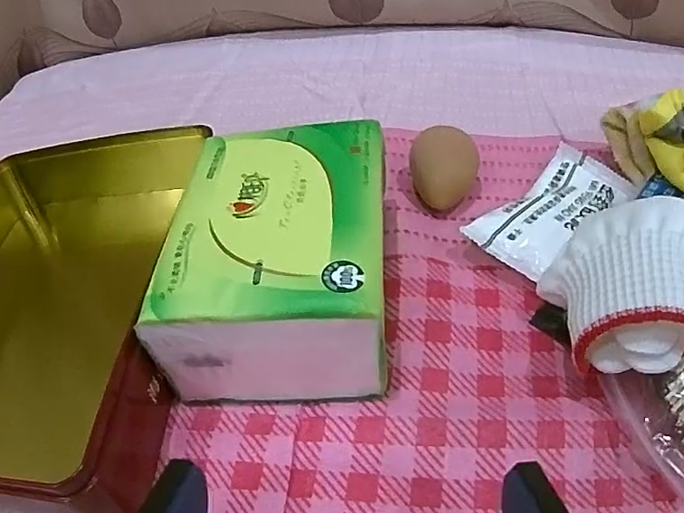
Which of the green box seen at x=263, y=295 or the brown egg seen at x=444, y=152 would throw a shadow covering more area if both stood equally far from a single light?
the green box
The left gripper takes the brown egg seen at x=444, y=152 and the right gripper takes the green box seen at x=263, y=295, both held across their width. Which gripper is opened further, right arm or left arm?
right arm
